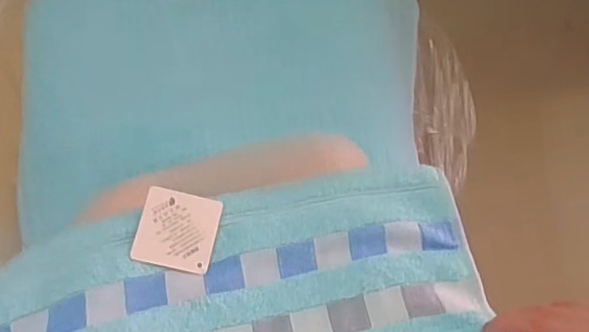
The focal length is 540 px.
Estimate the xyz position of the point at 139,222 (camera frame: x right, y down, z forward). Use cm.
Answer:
(-10.2, 3.7, 35.2)

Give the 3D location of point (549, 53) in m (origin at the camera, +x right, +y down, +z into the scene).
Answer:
(0.510, -0.225, 1.076)

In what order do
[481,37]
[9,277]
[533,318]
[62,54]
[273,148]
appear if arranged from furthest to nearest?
[481,37], [62,54], [273,148], [9,277], [533,318]

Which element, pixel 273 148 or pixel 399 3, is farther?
pixel 399 3

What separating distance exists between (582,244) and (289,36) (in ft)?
2.034

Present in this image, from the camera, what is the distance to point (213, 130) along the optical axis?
0.549 meters

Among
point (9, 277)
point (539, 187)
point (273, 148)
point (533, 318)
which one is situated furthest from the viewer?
point (539, 187)

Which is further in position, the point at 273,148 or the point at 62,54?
the point at 62,54

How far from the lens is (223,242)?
0.356 metres

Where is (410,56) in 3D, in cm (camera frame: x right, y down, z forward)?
(15.5, -14.7, 72.1)

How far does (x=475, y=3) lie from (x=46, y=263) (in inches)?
40.21

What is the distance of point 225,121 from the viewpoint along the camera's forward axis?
1.819 ft

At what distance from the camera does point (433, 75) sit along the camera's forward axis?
835 millimetres

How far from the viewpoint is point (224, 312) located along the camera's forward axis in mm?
341

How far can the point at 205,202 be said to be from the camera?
1.187 ft

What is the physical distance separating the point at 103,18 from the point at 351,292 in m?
0.416

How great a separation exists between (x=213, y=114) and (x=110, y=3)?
17.8 cm

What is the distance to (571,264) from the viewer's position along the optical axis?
0.884 m

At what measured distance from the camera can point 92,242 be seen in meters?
0.347

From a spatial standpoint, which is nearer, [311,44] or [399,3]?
[311,44]

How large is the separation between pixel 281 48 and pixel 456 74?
33.5 centimetres

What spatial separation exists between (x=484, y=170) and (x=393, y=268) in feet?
2.206

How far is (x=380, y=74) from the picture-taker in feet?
2.031
